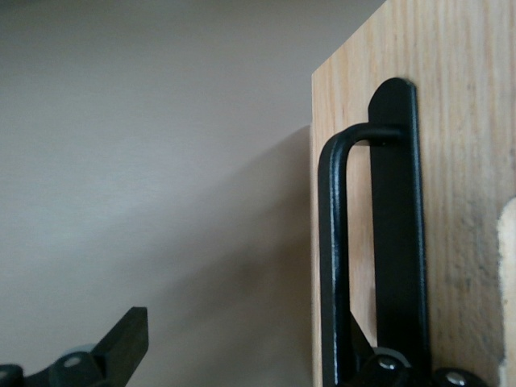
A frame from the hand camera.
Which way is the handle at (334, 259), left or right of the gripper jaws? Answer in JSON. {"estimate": "right"}
